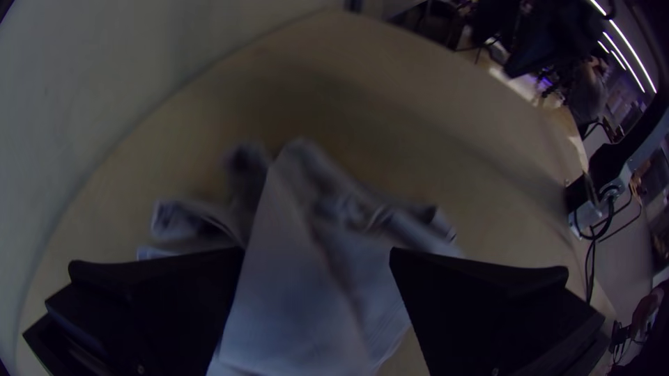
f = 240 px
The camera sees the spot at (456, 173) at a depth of 26 cm.
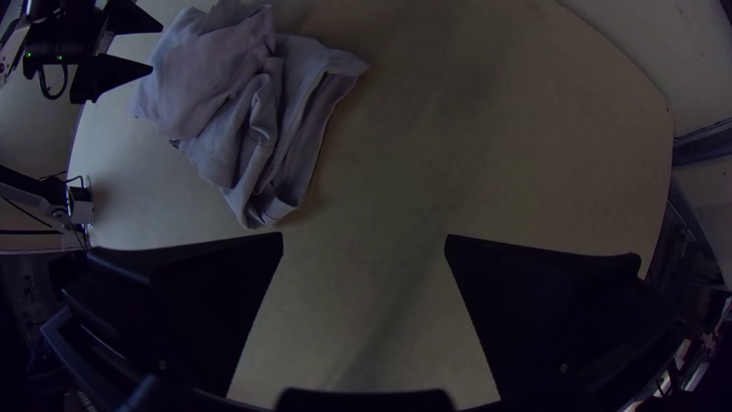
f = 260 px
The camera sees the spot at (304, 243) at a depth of 25 cm.
